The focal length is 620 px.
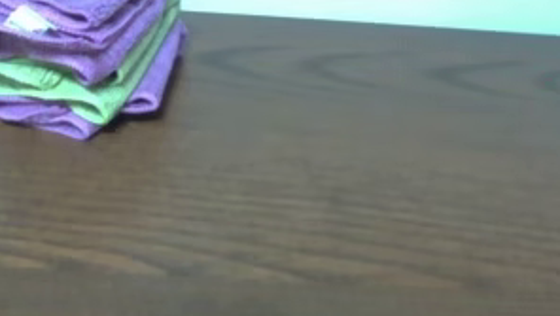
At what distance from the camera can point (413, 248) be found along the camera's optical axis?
35.6 cm

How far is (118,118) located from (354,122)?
0.174m

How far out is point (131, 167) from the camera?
15.68 inches

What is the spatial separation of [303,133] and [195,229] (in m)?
0.129

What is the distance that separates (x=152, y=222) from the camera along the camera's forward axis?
14.04 inches

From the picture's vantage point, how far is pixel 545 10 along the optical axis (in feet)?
2.104

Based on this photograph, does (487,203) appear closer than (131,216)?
No

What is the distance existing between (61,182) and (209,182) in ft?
0.303

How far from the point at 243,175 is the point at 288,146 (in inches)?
1.85

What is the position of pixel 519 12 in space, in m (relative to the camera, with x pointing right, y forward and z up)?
(0.242, 0.643, 0.147)

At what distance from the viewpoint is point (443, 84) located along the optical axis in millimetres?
526

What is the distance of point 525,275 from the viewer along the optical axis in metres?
0.345

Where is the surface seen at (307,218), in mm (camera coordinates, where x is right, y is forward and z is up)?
(16, 371, -37)

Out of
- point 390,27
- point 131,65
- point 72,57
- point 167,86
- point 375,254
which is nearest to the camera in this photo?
point 375,254

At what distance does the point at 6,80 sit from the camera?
16.12 inches

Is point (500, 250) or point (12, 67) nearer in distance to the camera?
point (500, 250)

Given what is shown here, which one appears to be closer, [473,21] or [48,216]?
[48,216]

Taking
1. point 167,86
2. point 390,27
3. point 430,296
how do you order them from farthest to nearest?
point 390,27
point 167,86
point 430,296

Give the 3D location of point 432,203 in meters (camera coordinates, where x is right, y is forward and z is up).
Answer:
(0.096, 0.393, -0.029)

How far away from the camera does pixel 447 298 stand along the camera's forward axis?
1.071 feet

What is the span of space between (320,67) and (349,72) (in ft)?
0.082

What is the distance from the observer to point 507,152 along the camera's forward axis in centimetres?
44.8

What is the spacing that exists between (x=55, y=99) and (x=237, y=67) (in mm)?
169
